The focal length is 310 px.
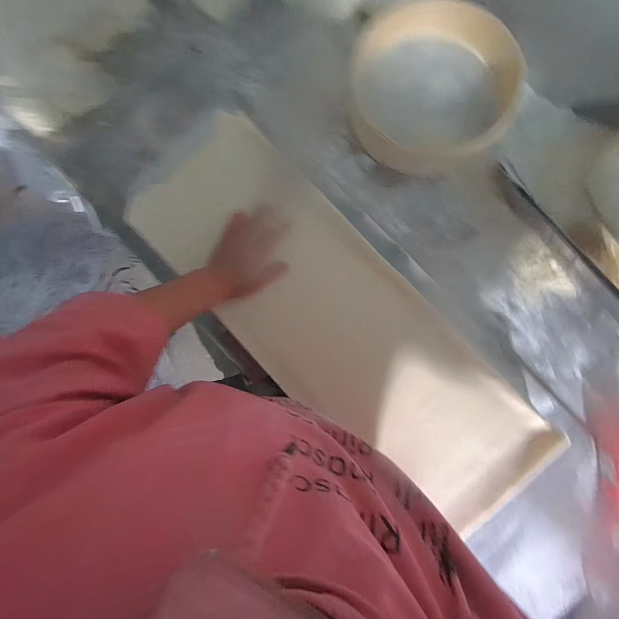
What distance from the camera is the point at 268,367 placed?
48.2 centimetres

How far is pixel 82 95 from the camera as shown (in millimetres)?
620

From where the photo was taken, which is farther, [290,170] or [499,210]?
[499,210]

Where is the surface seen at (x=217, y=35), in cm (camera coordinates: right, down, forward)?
(-19.3, -58.2, 63.8)

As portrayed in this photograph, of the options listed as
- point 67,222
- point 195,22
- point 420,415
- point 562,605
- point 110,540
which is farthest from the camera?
point 67,222

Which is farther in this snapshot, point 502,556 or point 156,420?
point 502,556

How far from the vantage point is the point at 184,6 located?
610 millimetres

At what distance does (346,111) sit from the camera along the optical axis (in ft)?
1.964

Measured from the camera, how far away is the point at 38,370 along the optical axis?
252mm

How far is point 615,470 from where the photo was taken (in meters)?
0.500

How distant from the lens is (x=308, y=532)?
0.176m

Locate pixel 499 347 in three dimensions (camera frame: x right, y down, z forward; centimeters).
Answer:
(34.9, 6.8, 56.1)

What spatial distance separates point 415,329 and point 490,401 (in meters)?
0.148

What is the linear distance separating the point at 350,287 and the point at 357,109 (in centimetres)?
37.9

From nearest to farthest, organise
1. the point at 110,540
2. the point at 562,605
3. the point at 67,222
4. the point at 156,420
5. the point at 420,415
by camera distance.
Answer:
the point at 110,540 → the point at 156,420 → the point at 420,415 → the point at 562,605 → the point at 67,222

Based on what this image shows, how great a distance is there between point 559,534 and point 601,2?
0.881 m

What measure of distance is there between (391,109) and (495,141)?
0.209m

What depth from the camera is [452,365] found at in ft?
1.486

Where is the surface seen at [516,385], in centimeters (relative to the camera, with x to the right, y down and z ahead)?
(37.2, 13.4, 54.9)

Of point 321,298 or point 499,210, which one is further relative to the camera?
point 499,210

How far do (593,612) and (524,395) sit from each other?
0.340 metres

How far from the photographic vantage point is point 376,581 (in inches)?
6.34

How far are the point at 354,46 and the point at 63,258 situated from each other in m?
1.646
